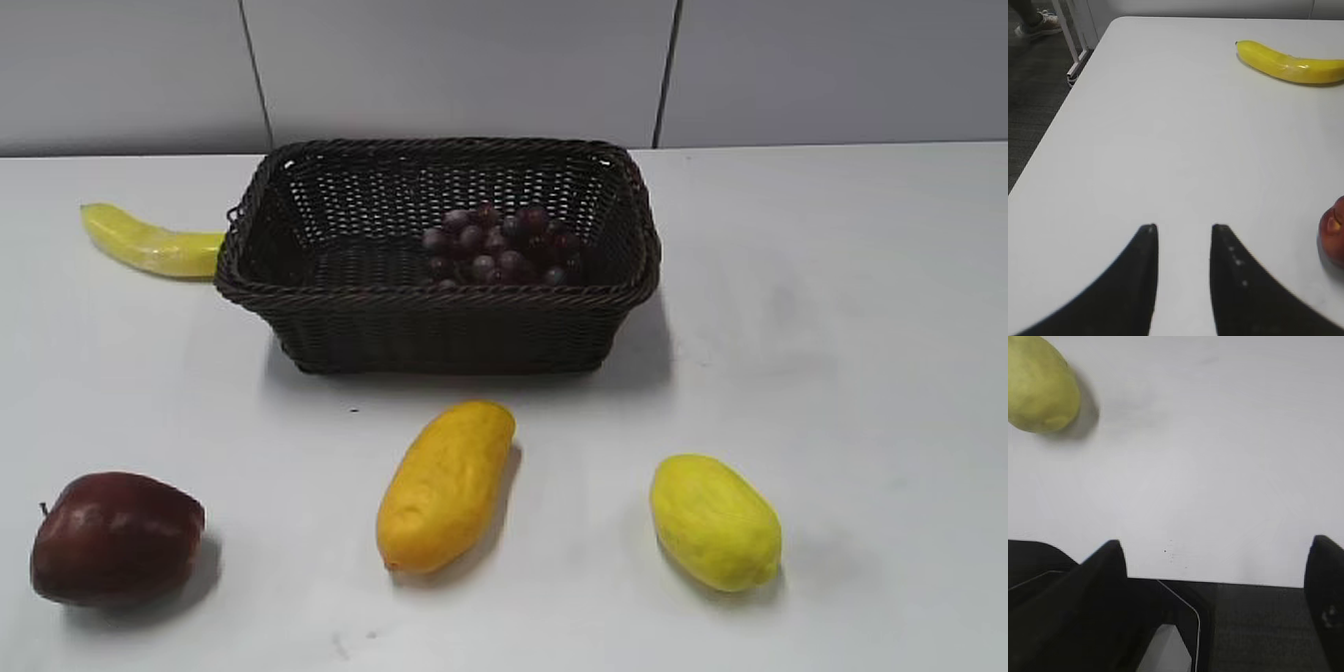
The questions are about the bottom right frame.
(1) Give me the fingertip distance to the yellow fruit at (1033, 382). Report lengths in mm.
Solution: 206
